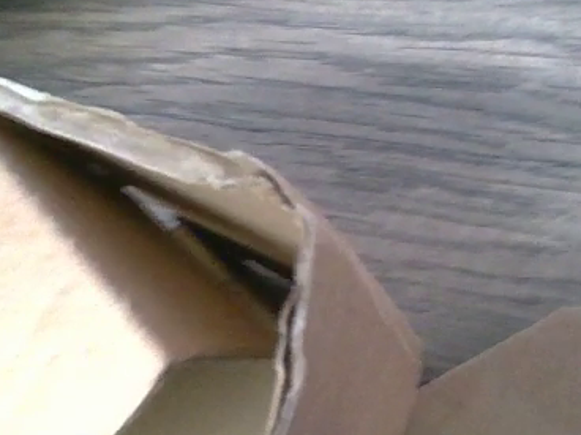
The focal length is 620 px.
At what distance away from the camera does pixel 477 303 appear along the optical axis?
13.4cm

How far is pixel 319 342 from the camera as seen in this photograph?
0.078 meters

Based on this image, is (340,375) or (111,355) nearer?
(111,355)

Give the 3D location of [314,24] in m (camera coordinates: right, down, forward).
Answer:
(0.007, -0.053, 0.178)

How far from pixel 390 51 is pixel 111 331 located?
0.123 meters

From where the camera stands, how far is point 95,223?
0.080m

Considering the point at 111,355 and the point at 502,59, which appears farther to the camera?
the point at 502,59

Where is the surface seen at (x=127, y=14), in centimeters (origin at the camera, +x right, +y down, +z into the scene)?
(-5.4, -6.7, 20.9)

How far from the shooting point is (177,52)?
194mm

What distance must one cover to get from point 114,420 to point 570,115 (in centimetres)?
12.1

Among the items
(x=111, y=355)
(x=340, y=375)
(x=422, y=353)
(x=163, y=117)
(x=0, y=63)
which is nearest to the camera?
(x=111, y=355)

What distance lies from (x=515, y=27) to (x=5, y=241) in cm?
13.0

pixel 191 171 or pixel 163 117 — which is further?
pixel 163 117

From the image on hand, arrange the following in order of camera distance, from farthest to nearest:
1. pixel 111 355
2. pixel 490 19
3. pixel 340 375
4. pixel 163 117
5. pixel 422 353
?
pixel 163 117 → pixel 490 19 → pixel 422 353 → pixel 340 375 → pixel 111 355

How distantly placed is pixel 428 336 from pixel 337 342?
0.191ft

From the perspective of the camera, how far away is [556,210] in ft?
0.444

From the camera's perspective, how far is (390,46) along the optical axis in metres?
0.166

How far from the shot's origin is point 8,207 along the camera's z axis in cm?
7.2

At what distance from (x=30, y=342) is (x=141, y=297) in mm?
13

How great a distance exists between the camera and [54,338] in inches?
2.62

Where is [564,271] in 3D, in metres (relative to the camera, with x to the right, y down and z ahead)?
(0.058, 0.012, 0.130)

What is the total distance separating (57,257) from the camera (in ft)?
0.223
